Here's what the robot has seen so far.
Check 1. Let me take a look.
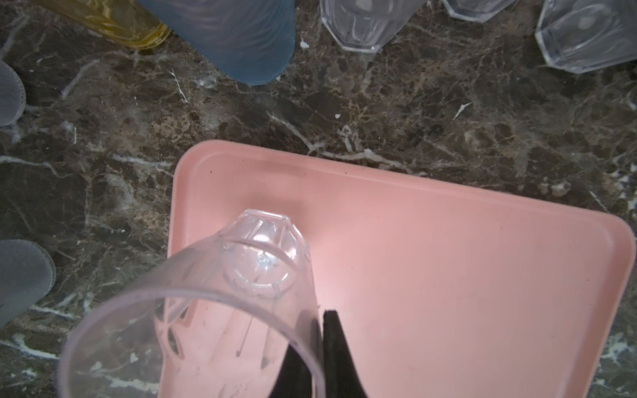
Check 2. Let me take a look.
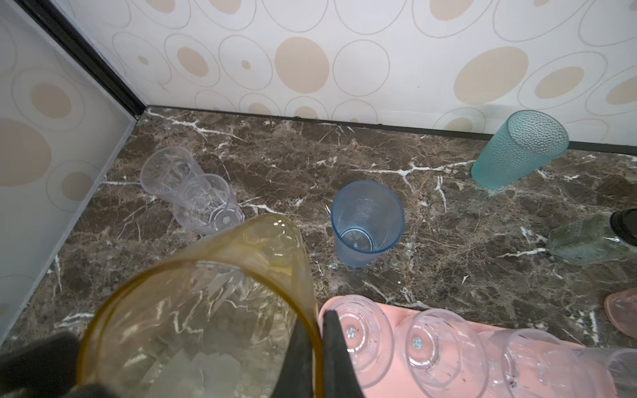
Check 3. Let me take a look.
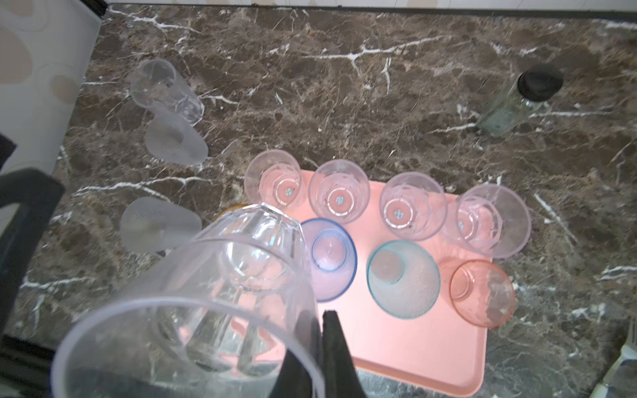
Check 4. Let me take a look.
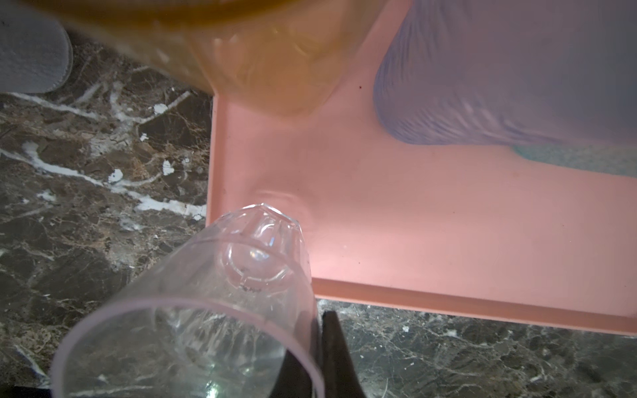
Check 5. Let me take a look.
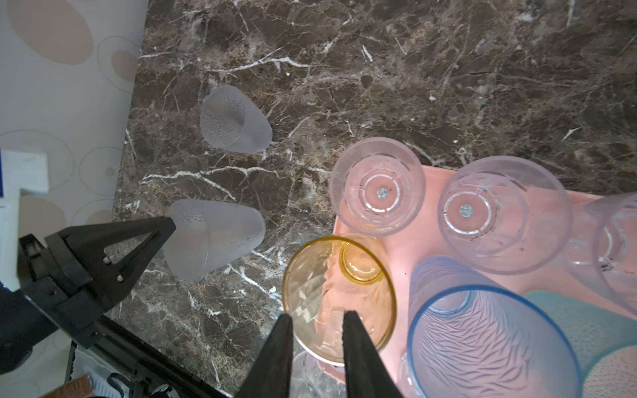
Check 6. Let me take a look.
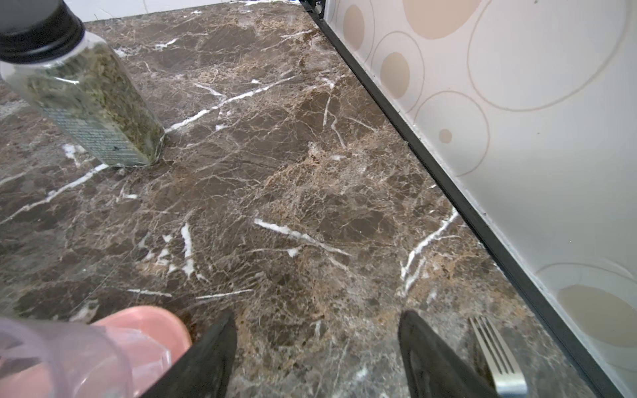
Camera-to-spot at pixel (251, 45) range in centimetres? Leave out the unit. 28.1
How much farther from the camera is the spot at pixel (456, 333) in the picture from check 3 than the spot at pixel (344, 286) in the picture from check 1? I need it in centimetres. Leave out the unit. 13.6
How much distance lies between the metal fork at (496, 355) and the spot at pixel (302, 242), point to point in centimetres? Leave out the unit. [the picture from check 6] 16.2
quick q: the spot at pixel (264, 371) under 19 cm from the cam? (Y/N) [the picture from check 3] Y.
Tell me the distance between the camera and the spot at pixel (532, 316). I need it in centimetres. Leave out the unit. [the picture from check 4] 18.0
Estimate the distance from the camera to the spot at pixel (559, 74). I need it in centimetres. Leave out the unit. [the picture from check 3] 27.1
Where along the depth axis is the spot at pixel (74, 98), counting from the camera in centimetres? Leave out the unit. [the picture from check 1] 17.7
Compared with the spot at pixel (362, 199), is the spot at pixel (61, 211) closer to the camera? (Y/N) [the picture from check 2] N.
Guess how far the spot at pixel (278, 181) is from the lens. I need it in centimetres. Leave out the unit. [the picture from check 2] 43.8
